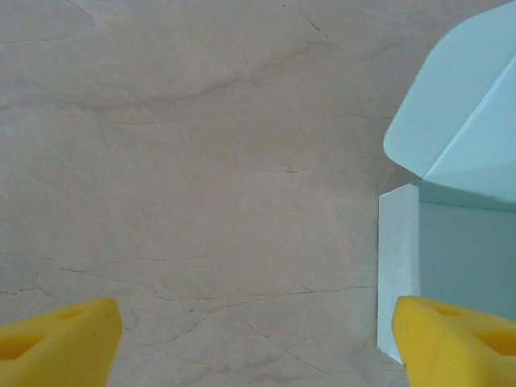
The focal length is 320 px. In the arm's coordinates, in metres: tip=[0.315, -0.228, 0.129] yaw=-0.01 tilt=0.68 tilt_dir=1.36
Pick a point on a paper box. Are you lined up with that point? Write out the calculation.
Paper box: pixel (447, 229)
Going straight down, the gripper lands at: (227, 286)
Offset right in the picture ≈ 0.155 m
Offset up in the picture ≈ 0.038 m
Picture right, in the arm's axes = (cos(yaw), sin(yaw)) = (cos(-0.01), sin(-0.01)) = (1.000, -0.010)
Picture up, in the arm's axes = (-sin(yaw), cos(yaw)) = (0.010, 1.000)
Move = offset right · picture right + offset up · picture up = 0.155 · (1.000, -0.010) + 0.038 · (0.010, 1.000) = (0.155, 0.036) m
Goal = tip + move = (0.315, -0.228) + (0.155, 0.036) = (0.470, -0.192) m
Distance to move = √(0.155² + 0.036²) = 0.159 m
Lined up (within 0.02 m)? 0.159 ≥ 0.02, so no
